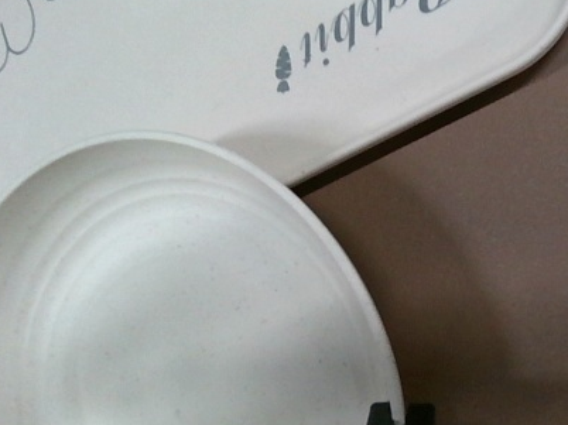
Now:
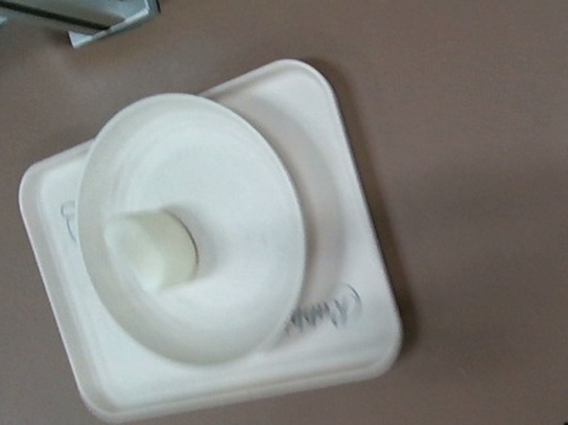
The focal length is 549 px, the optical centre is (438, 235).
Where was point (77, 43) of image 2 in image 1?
out of view
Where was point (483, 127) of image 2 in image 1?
out of view
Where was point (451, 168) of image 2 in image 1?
out of view
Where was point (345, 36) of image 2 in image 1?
out of view
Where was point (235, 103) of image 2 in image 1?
out of view
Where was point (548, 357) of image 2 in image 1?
out of view
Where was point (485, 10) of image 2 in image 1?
out of view
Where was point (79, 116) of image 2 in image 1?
out of view
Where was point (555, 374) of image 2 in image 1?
out of view
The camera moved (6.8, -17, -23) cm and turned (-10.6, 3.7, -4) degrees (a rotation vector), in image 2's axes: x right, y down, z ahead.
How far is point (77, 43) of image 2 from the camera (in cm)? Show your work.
In image 1: out of view, so can't triangulate
Depth: about 42.6 cm
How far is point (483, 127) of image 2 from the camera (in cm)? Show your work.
In image 1: out of view, so can't triangulate
Depth: about 33.9 cm
